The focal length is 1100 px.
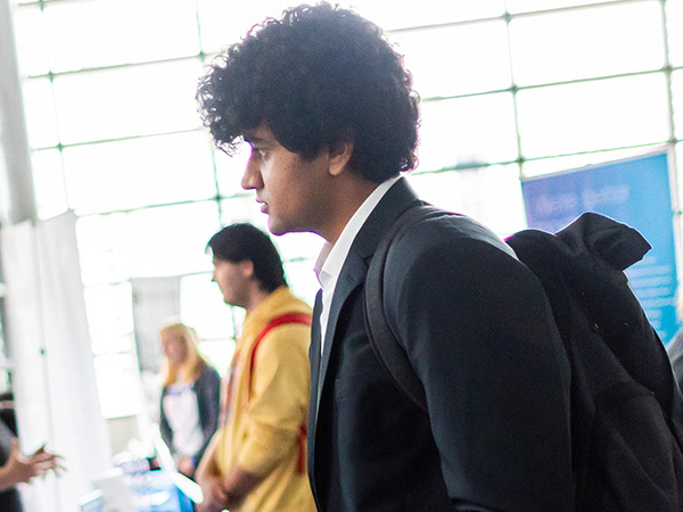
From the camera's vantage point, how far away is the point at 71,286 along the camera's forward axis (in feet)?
13.9

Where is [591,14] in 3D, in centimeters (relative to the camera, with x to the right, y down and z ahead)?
(174, -172, 817)

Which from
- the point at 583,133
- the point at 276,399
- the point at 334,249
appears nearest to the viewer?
the point at 334,249

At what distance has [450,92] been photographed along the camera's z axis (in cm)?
800

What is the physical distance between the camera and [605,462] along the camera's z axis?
1131 millimetres

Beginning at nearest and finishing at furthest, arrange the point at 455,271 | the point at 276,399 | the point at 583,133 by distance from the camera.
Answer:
the point at 455,271 → the point at 276,399 → the point at 583,133

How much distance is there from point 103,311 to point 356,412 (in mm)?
7009

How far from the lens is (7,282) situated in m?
4.11

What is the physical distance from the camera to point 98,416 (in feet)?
13.9

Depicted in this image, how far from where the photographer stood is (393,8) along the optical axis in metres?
7.94

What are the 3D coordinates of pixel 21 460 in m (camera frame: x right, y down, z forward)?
(-0.95, 0.61, 3.18)

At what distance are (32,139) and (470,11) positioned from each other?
3242mm

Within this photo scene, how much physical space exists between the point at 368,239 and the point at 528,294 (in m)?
0.22

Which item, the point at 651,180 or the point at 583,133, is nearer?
the point at 651,180

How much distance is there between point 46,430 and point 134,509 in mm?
609

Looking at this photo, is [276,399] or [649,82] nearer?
[276,399]

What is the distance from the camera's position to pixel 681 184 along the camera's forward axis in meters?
8.24

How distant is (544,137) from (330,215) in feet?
22.7

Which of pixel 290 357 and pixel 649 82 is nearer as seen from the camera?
pixel 290 357

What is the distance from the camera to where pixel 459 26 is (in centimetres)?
802

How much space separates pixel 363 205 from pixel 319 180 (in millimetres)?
61

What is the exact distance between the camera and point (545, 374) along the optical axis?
104 centimetres

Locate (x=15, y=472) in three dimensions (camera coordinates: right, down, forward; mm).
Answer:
(-955, 637, 3126)
